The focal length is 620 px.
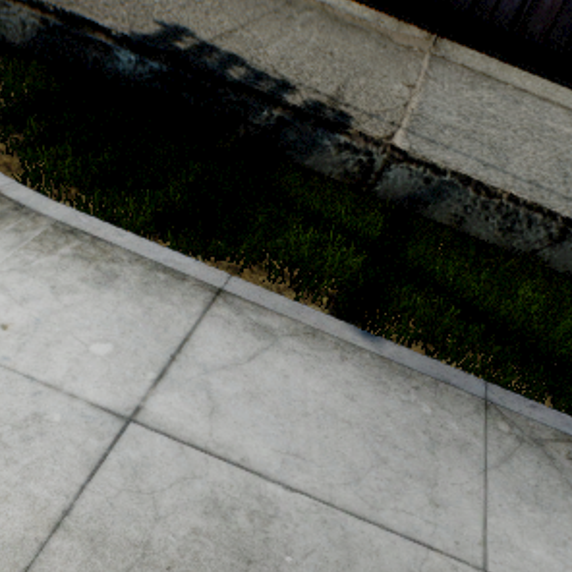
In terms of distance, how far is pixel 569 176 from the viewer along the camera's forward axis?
264 inches

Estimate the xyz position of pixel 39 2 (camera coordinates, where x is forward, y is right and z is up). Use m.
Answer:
(6.05, -2.27, 2.54)

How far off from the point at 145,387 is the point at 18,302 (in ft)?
2.93

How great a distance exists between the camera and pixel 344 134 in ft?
19.3

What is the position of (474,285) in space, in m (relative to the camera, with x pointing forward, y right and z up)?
(5.31, 1.60, -0.03)

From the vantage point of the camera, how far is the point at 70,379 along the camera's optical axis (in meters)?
3.05

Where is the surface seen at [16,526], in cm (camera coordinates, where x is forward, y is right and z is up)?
(234, -107, -96)

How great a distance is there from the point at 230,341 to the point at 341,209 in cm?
222

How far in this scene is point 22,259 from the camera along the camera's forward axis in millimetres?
3708

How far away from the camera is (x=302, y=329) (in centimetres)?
398

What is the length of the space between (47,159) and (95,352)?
2.29 m

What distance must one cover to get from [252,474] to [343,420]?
71cm

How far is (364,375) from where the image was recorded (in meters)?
3.78

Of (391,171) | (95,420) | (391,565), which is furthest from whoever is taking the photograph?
(391,171)

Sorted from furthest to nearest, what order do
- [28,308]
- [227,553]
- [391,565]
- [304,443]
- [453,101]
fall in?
[453,101]
[28,308]
[304,443]
[391,565]
[227,553]

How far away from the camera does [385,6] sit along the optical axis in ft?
36.0

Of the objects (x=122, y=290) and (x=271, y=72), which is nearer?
(x=122, y=290)

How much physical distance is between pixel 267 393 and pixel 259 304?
0.82 meters

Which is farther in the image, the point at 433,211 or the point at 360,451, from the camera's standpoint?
the point at 433,211

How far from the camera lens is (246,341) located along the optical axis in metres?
3.71

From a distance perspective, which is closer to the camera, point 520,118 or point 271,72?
point 271,72

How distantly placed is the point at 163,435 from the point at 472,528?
163 cm

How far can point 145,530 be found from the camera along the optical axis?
2491 mm
